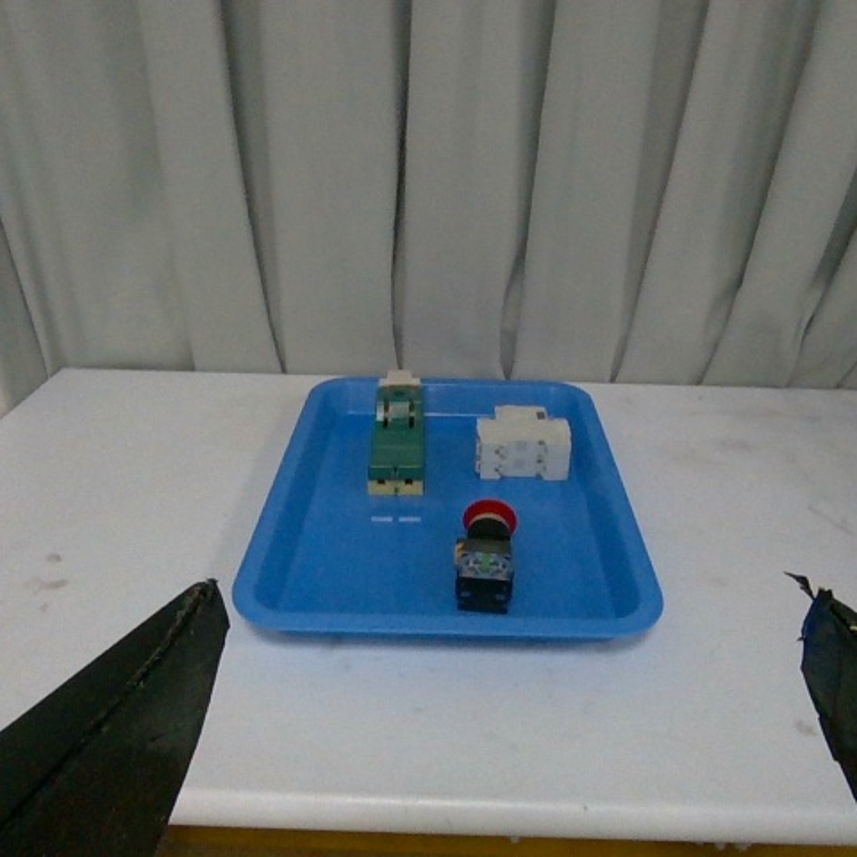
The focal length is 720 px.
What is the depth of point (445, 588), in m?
0.48
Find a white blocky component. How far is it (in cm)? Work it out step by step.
Location: (520, 441)
Opposite edges: (477, 442), (570, 442)
Span in pixels = 570 - 477 = 93 px
Actual span ≈ 7.5 cm
Distance from the camera = focal length · actual span / span in pixels = 720 · 7.5 / 93 = 58.1 cm
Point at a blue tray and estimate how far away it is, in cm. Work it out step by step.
Location: (341, 561)
Opposite edges: (266, 504), (631, 512)
Span in pixels = √((631 - 266)² + (512 - 504)²) = 365 px
Actual span ≈ 25.9 cm
Distance from the camera = focal length · actual span / span in pixels = 720 · 25.9 / 365 = 51.1 cm
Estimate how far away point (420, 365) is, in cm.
73.2
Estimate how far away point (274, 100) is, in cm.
59.8
